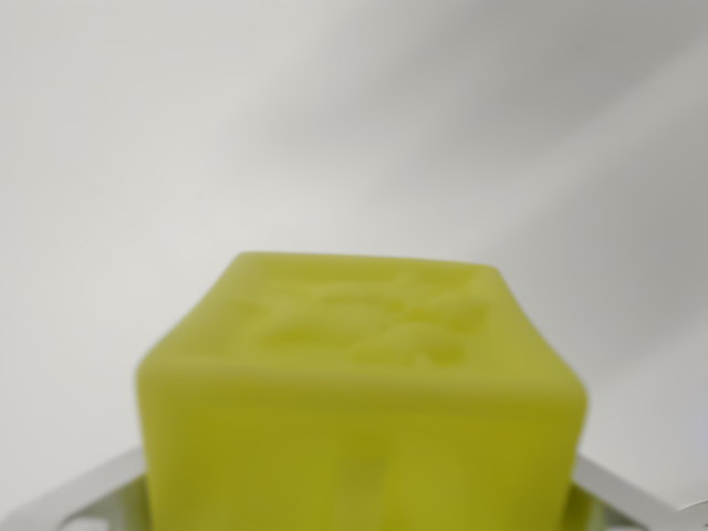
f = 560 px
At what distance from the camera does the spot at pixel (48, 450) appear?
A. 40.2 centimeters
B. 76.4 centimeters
A

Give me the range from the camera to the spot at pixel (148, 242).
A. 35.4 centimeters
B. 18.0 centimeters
A

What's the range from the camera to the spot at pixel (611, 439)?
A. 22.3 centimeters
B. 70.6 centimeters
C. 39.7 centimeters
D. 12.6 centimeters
C

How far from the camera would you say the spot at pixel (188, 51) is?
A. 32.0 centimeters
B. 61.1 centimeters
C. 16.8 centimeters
A

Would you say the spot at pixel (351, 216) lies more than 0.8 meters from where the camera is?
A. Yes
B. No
B

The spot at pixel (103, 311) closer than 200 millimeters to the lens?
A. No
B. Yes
A

